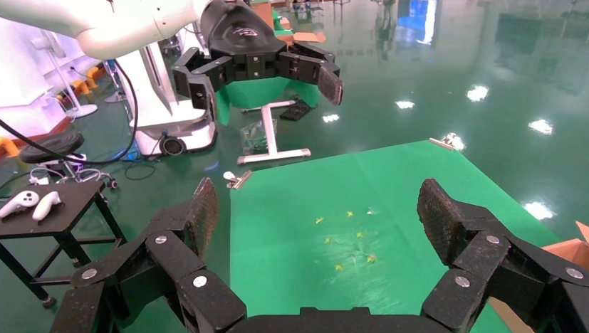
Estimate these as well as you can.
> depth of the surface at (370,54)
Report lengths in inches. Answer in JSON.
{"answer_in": 132.9}
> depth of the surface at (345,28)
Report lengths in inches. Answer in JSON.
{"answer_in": 160.2}
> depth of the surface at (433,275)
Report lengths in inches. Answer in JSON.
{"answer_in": 20.5}
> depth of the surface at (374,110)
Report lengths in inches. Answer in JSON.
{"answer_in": 93.6}
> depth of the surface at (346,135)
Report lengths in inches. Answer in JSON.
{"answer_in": 86.6}
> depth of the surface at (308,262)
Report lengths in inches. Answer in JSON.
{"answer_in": 22.1}
